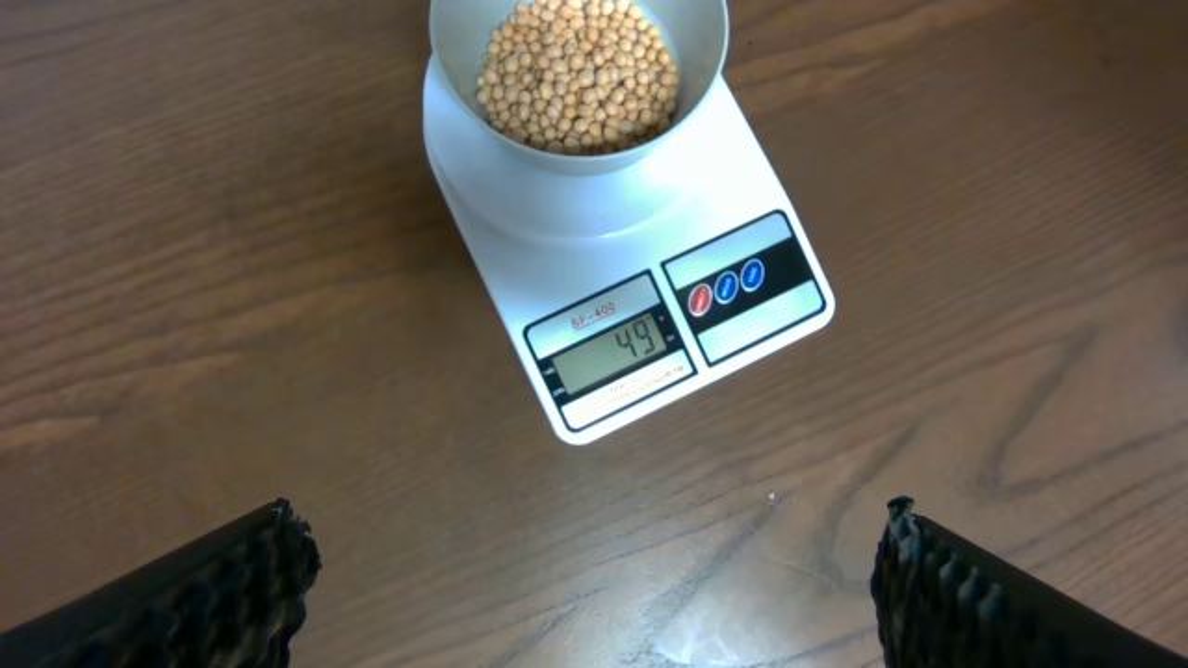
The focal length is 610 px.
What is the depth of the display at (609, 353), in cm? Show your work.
Actual size: about 5.0 cm
Edge pixels: (561, 376), (657, 331)
Size in the image = sqrt((657 - 561)^2 + (376 - 331)^2) = 106 px
Depth = focal length * actual size / size in the image = 610 * 5.0 / 106 = 28.8 cm
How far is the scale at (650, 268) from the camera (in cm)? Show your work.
Actual size: about 15.0 cm
Edge pixels: (477, 266), (752, 135)
Size in the image = sqrt((752 - 477)^2 + (266 - 135)^2) = 305 px
Depth = focal length * actual size / size in the image = 610 * 15.0 / 305 = 30.0 cm
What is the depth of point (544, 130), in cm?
26.1
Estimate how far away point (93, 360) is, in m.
0.291
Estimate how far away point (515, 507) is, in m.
0.290
